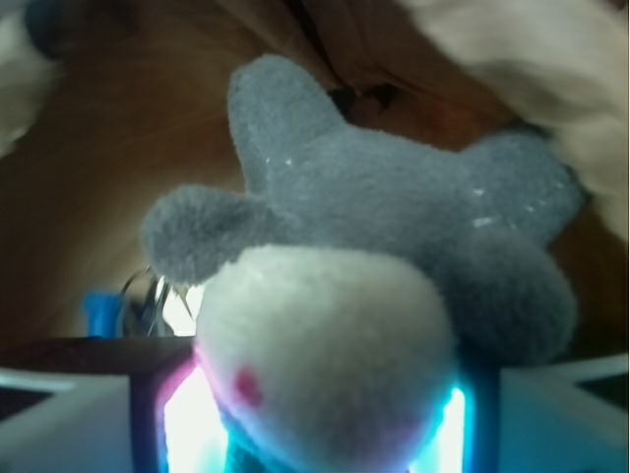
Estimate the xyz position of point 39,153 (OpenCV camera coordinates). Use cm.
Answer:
(-8.5, -2.9, 10.0)

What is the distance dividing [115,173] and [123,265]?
0.144 feet

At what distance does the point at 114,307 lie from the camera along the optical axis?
0.128 meters

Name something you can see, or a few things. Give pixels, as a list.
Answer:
- soft mouse [373, 256]

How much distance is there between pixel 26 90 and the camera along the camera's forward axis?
0.064m

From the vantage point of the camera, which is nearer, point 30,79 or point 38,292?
point 30,79

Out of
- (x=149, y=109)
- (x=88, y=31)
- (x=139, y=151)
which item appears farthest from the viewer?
(x=139, y=151)

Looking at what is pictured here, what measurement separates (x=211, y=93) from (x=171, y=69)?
17 millimetres

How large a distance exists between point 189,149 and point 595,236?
16.0 cm

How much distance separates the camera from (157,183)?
140 mm

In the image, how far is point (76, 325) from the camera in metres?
0.146

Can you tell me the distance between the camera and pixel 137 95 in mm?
85

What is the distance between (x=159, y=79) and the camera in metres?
0.079

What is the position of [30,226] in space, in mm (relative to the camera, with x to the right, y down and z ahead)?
(-104, -6, 118)

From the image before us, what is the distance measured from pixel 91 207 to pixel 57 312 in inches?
2.19

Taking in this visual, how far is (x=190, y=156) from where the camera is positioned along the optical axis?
139mm

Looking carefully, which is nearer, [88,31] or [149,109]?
[88,31]

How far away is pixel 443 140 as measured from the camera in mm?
129
